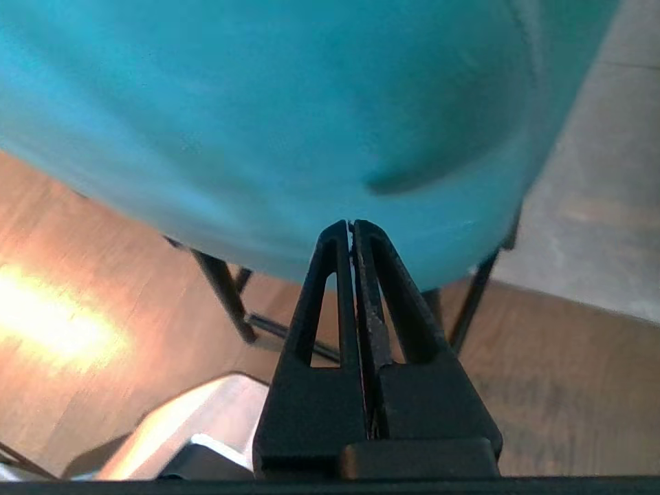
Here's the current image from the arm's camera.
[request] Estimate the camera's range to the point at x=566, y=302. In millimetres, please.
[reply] Roughly 791 mm from the viewpoint.
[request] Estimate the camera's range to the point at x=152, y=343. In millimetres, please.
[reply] Roughly 904 mm from the viewpoint.
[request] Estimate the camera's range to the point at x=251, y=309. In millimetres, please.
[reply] Roughly 906 mm from the viewpoint.
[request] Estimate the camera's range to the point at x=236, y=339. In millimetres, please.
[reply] Roughly 874 mm from the viewpoint.
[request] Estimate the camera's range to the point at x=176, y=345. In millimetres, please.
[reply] Roughly 891 mm from the viewpoint.
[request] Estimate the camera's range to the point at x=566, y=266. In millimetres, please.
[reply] Roughly 822 mm from the viewpoint.
